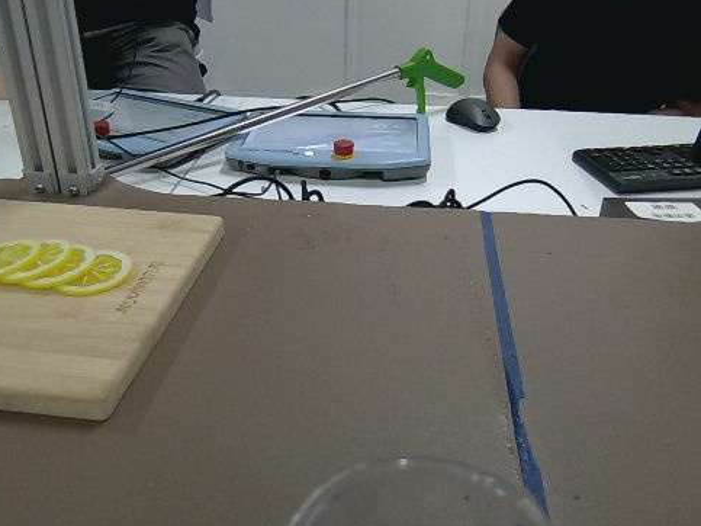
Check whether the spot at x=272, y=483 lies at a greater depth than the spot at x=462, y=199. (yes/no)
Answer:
No.
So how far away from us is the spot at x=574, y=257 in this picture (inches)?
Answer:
22.3
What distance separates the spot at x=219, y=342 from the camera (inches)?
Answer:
17.9
